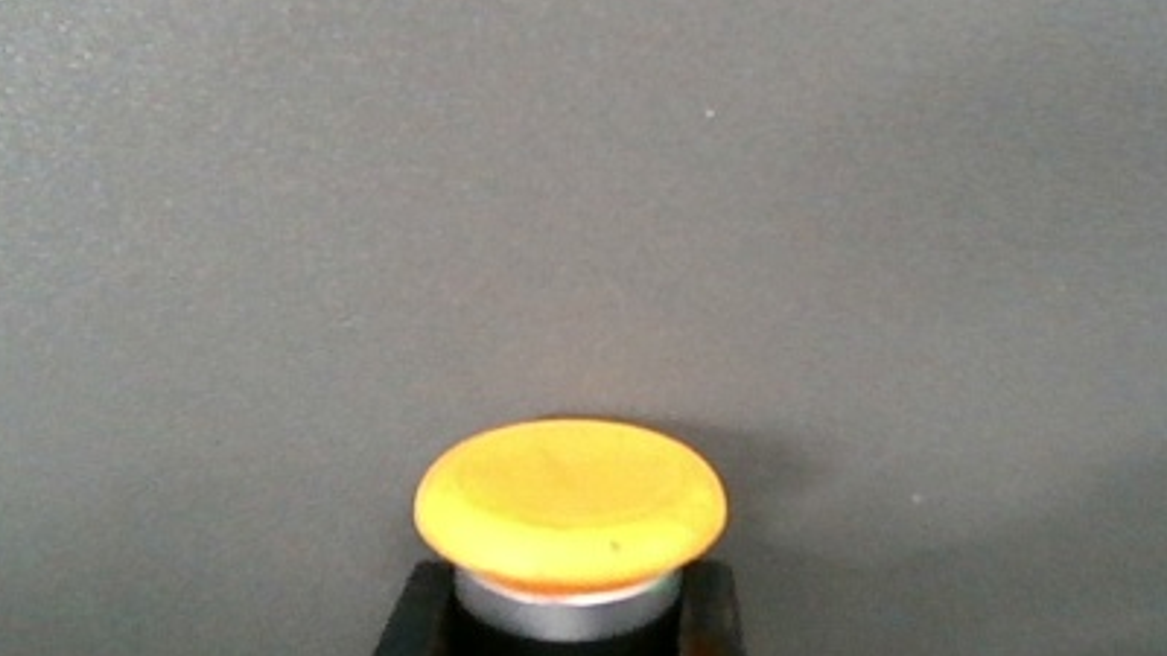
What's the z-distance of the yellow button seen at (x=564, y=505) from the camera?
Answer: 141 millimetres
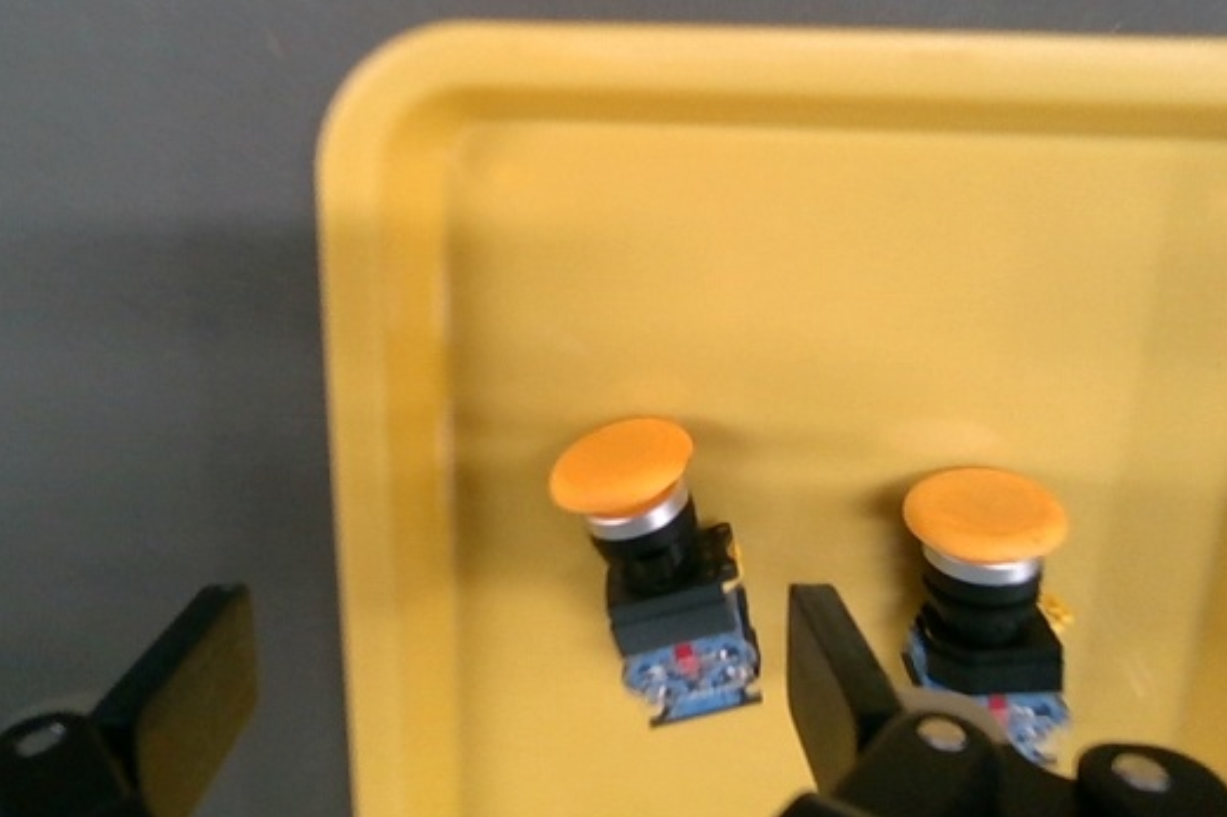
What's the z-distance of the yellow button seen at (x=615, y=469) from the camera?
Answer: 236 millimetres
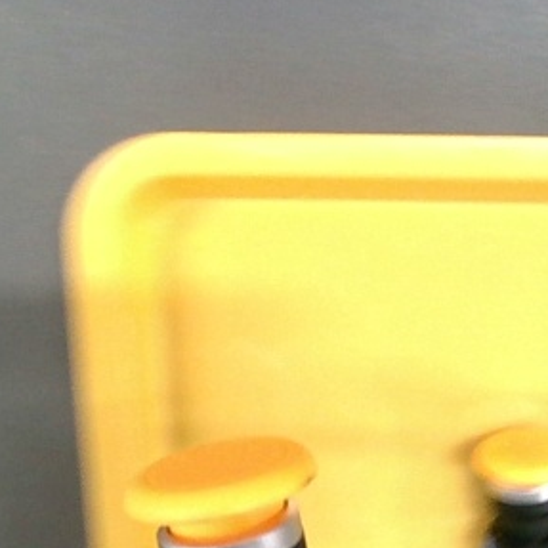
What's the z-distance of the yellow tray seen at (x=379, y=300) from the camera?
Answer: 288 millimetres
